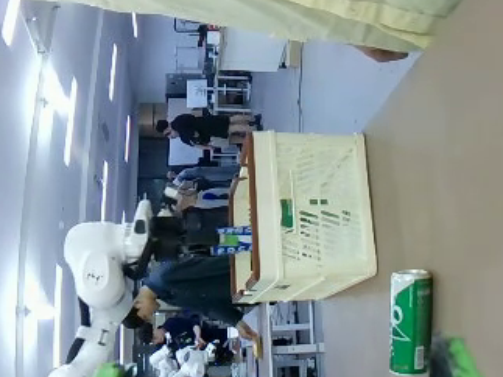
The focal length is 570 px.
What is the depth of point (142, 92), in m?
4.79
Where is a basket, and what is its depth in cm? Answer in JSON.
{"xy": [309, 211], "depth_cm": 82.6}
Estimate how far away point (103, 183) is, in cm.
468.4
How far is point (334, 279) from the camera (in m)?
0.83
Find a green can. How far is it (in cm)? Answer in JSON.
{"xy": [408, 284], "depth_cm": 65.6}
